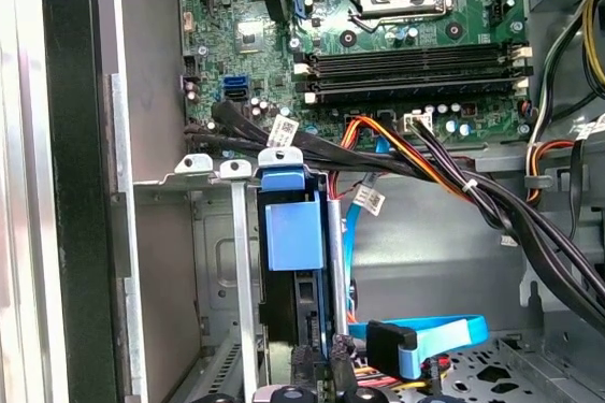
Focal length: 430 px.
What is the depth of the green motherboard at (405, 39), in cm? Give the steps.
True size ~ 24.4 cm
Edges: (183, 39), (526, 39)
Size in pixels = 526 - 183 = 343 px
Distance = focal length * true size / size in pixels = 430 * 24.4 / 343 = 30.6 cm
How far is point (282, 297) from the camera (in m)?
0.17
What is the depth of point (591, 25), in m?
0.27
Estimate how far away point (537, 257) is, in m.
0.20
